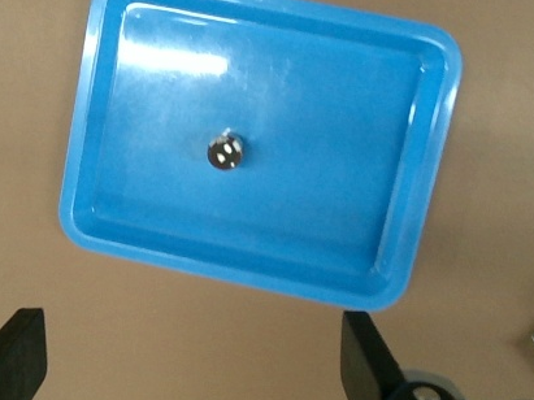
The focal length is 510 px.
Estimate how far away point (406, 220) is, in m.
0.459
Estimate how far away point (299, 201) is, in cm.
48.9
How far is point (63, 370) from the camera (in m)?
0.530
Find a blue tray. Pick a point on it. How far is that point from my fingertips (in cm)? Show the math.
Where the fingertips would meet: at (193, 338), depth ≈ 16.4 cm
Blue tray: at (334, 98), depth ≈ 47.5 cm
Forward = object depth − fingertip depth = 47.5 − 16.4 = 31.1 cm
Right of the fingertips ≈ 11.3 cm
Down from the fingertips ≈ -11.0 cm
Total distance = √(forward² + right² + down²) = √(31.1² + 11.3² + (-11.0)²) = 34.9 cm
